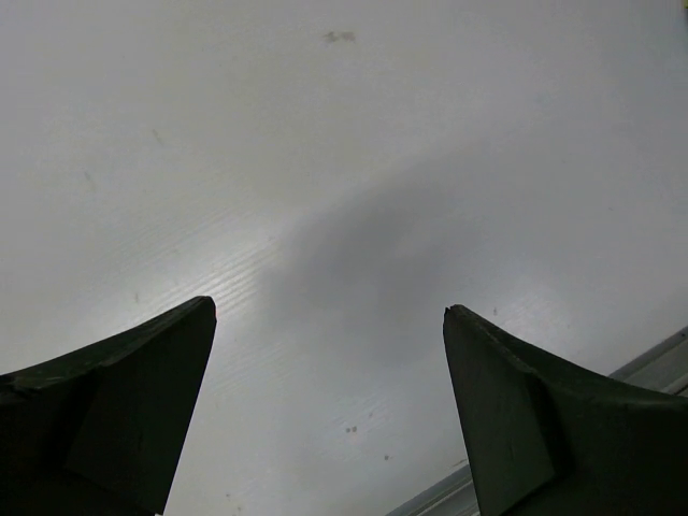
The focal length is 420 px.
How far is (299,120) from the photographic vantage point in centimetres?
35.6

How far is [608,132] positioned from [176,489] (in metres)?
0.50

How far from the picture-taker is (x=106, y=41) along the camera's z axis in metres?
0.34

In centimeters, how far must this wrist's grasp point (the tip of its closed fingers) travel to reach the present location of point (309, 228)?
21.5

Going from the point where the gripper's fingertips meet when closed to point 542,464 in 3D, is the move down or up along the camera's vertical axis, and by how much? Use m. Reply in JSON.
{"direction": "down", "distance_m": 0.019}

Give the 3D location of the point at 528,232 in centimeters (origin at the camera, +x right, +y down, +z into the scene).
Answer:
(16.6, -2.6, 38.0)

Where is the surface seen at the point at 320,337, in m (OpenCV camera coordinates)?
(-0.020, 0.064, 0.361)

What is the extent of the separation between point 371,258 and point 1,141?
1.019 feet

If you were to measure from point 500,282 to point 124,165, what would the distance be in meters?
0.34

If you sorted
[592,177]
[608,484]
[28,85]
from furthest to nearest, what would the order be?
1. [592,177]
2. [28,85]
3. [608,484]

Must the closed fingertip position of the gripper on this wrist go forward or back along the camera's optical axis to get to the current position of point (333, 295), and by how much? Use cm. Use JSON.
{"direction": "forward", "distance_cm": 21.2}

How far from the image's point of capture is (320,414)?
36.3cm

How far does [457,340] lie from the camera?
0.427ft

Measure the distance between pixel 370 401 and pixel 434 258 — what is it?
0.449 ft

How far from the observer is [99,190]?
33.9cm

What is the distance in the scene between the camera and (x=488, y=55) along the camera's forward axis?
37.3cm

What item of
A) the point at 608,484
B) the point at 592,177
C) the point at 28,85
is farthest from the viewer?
the point at 592,177

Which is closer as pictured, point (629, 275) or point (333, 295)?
point (333, 295)

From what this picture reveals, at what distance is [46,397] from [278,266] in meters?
0.29

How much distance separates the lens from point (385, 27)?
0.36 metres

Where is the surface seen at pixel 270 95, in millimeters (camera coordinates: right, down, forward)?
(-62, -140, 353)

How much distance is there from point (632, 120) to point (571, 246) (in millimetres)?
132

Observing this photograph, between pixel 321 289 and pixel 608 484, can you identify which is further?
pixel 321 289

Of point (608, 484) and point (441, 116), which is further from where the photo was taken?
point (441, 116)

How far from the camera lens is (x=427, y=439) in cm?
37.4

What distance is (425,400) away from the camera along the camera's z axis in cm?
37.3

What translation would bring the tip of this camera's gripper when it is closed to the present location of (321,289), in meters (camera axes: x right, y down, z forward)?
(-0.013, 0.007, 0.211)
